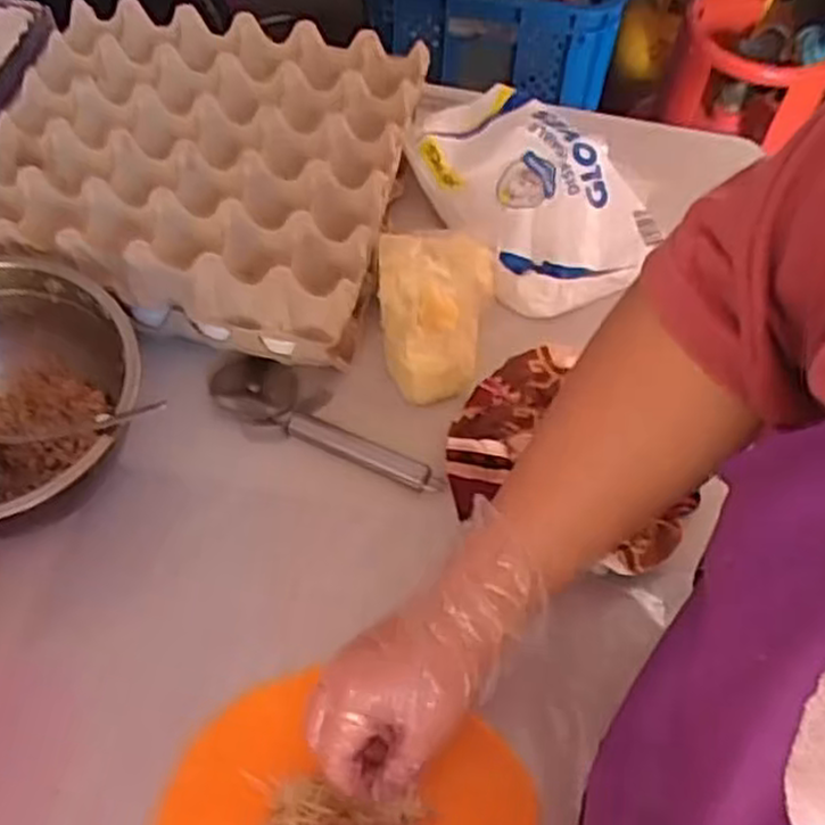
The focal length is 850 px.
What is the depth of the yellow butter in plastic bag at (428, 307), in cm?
60.5
